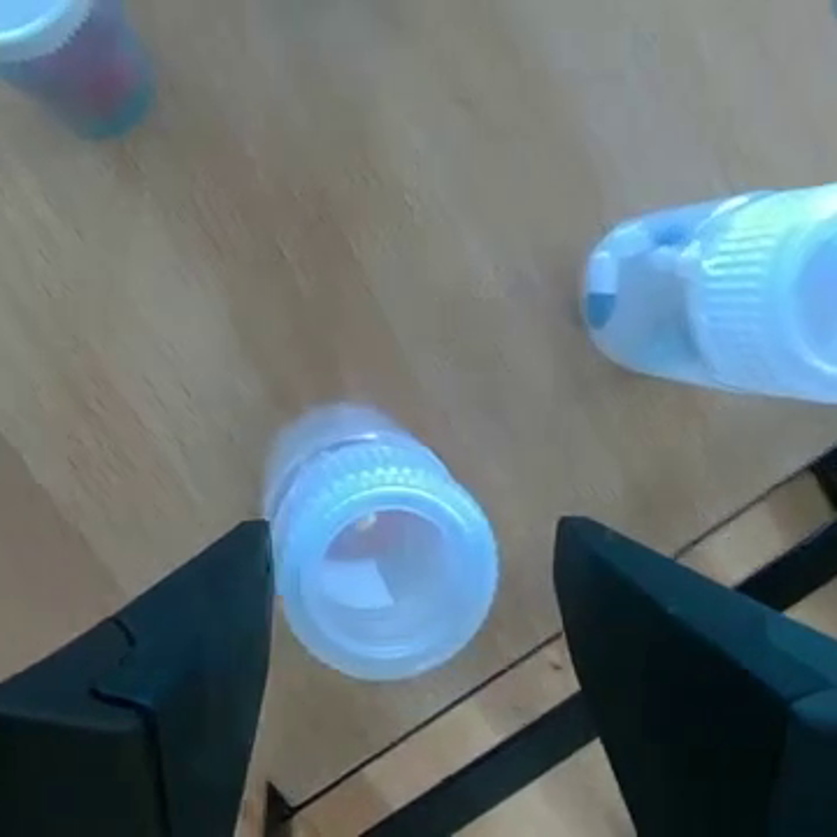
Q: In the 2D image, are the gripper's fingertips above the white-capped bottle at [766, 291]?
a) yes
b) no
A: b
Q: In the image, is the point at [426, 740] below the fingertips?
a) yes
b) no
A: a
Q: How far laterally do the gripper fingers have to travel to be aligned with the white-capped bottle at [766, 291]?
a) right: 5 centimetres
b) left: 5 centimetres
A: a
